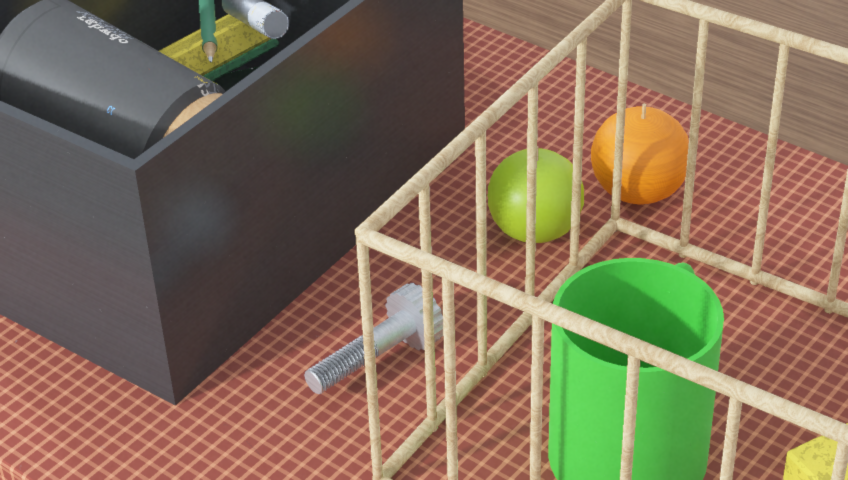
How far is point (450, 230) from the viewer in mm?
1084

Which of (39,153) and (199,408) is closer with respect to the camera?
(39,153)

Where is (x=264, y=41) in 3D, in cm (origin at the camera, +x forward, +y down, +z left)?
(108.7, -12.9, 10.4)

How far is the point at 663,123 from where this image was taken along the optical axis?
107.0 cm

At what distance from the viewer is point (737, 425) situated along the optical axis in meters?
0.723

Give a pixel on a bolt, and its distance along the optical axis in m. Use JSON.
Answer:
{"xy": [386, 338], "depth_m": 0.971}

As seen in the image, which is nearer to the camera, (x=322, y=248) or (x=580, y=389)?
(x=580, y=389)

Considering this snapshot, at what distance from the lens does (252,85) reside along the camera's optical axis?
36.17 inches

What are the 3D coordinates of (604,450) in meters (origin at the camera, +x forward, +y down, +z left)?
(0.868, 0.109, -0.094)

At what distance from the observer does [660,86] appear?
2.689 meters

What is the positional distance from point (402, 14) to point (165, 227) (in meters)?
0.221

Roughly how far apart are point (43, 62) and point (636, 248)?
0.384 metres

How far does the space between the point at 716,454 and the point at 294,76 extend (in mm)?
317

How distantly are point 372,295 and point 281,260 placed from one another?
6.5 cm

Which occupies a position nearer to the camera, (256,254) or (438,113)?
(256,254)

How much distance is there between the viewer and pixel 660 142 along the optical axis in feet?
3.481

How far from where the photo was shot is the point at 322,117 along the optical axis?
989 mm

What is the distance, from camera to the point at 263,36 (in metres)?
1.085

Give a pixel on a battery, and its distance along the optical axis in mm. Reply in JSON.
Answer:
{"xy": [258, 16], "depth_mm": 1044}
